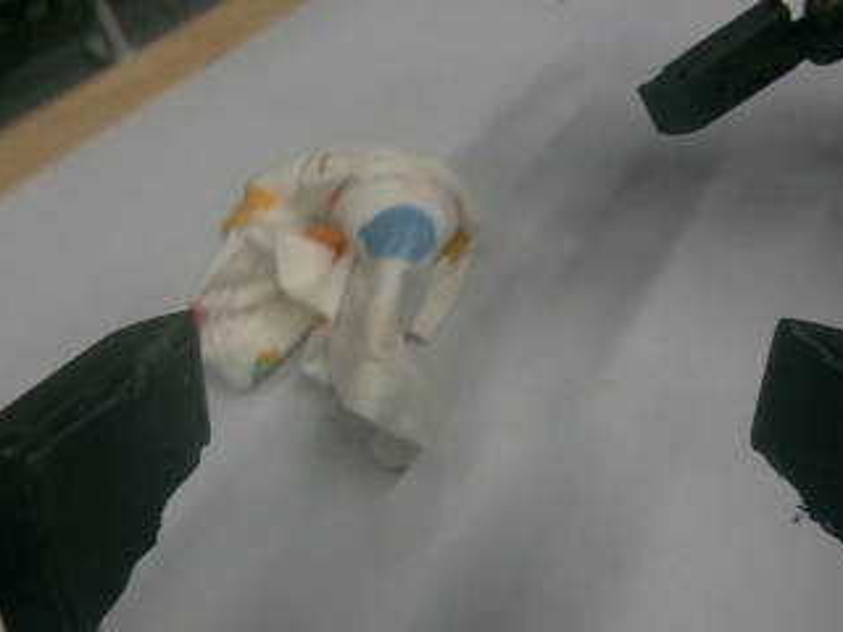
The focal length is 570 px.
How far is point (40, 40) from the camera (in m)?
1.483
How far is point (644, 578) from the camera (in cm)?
17.7
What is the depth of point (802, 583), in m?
0.174
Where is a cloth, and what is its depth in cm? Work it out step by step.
Location: (351, 225)
Edge pixels: (212, 262), (442, 321)
Span in the image = √((442 - 212)² + (321 - 262)²) = 237 px
Physical span ≈ 9.3 cm
Distance = focal length × physical span / span in the image = 570 × 9.3 / 237 = 22.4 cm
